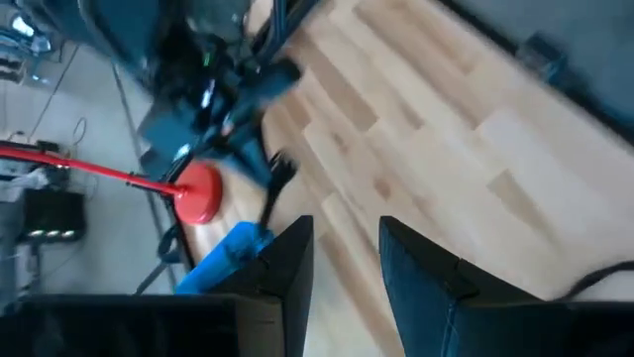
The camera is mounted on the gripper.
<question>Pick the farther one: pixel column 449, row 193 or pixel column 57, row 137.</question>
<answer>Ranking pixel column 449, row 193 and pixel column 57, row 137 by depth, the farther comes out as pixel column 57, row 137.</answer>
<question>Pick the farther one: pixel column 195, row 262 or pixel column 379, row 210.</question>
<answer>Ranking pixel column 195, row 262 and pixel column 379, row 210 by depth, the farther comes out as pixel column 195, row 262.</answer>
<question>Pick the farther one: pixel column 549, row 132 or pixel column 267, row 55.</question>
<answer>Ranking pixel column 549, row 132 and pixel column 267, row 55 by depth, the farther comes out as pixel column 267, row 55.</answer>
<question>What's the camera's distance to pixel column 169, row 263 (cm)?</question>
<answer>The camera sees pixel column 169, row 263 at a depth of 80.4 cm.</answer>
